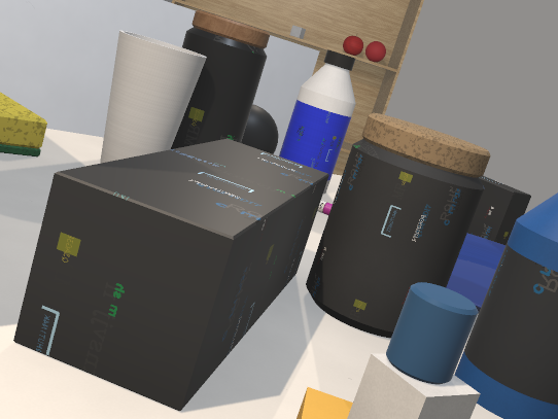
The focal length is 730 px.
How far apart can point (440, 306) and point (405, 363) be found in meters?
0.02

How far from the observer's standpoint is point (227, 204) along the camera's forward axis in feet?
0.94

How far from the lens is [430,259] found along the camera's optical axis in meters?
0.39

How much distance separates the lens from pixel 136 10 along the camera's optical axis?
3.093 ft

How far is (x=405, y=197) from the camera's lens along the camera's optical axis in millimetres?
376

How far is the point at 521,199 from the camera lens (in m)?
0.70

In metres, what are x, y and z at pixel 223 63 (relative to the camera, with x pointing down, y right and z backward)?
(-0.122, -0.046, -0.609)

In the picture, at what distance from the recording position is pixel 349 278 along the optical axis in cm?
39.1

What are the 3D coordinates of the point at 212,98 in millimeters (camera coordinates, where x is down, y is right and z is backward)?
(-94, -56, -615)

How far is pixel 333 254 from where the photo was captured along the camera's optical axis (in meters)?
0.40

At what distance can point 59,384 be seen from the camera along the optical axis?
25.2 cm

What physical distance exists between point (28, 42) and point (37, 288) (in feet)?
2.23

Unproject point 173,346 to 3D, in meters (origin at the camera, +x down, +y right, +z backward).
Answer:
(0.048, -0.037, -0.255)

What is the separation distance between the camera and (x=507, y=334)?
34.1 centimetres

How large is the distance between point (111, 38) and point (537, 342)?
2.433 ft
